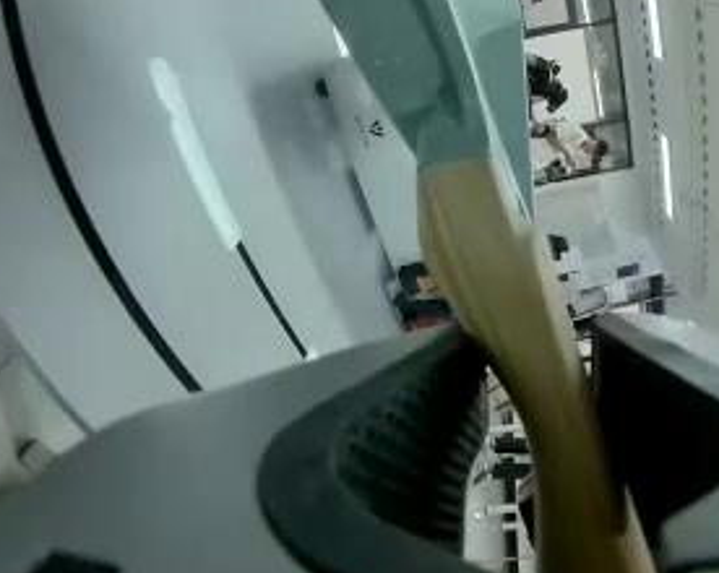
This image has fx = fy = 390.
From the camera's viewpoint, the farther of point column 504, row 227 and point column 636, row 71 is point column 636, row 71.
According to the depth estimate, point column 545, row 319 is 3.4 inches from the camera.
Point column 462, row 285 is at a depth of 3.6 inches.
